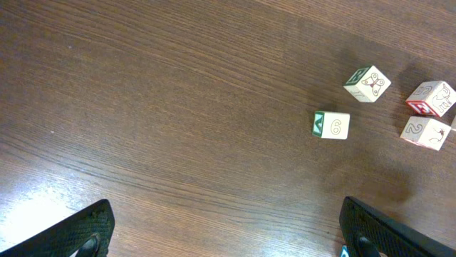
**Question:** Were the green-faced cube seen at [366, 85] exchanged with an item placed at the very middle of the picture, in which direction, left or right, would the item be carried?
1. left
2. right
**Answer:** 2

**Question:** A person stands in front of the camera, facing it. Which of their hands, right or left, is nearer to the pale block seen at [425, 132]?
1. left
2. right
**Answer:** 1

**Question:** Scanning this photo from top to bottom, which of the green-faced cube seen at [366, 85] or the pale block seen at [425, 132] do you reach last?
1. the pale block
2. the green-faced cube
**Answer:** 1

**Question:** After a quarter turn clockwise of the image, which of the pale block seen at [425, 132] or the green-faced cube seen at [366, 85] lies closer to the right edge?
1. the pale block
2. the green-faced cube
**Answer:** 2

